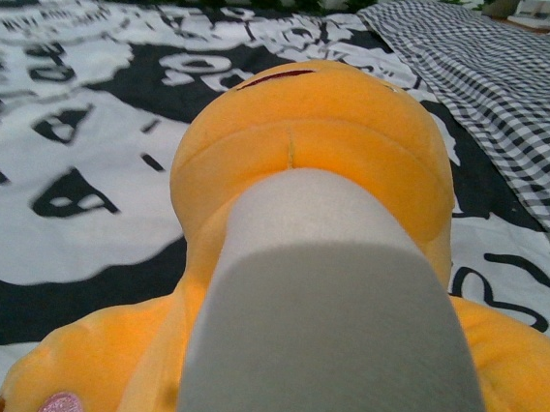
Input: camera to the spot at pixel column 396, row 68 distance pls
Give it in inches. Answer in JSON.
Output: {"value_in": 27.9}
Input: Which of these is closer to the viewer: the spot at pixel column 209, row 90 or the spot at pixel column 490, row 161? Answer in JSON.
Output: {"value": "spot at pixel column 490, row 161"}
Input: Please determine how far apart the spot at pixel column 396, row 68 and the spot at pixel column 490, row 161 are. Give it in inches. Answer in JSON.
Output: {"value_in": 14.3}
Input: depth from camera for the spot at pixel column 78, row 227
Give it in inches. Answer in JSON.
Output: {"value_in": 11.6}
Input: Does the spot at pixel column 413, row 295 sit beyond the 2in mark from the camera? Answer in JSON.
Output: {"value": true}
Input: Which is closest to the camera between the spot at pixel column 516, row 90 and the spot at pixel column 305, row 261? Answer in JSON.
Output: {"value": "spot at pixel column 305, row 261"}
